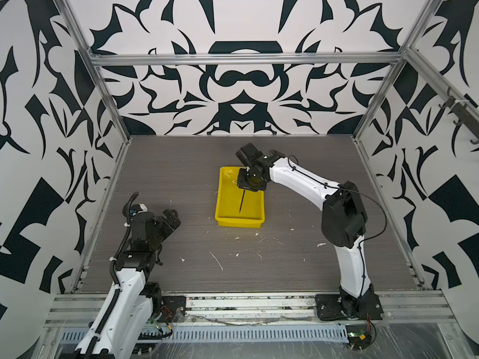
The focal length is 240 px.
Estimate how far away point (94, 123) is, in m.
1.013
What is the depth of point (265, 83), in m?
1.065
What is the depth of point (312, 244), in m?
0.888
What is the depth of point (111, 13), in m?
0.840
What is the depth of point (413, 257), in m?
0.902
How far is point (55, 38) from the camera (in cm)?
80.2
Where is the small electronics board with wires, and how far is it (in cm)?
(359, 335), 71.6 cm
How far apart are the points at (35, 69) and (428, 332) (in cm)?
137.5
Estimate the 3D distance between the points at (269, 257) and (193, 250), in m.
0.271
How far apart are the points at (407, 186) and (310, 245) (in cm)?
44.0
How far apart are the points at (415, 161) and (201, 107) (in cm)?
89.2
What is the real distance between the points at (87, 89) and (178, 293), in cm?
86.7
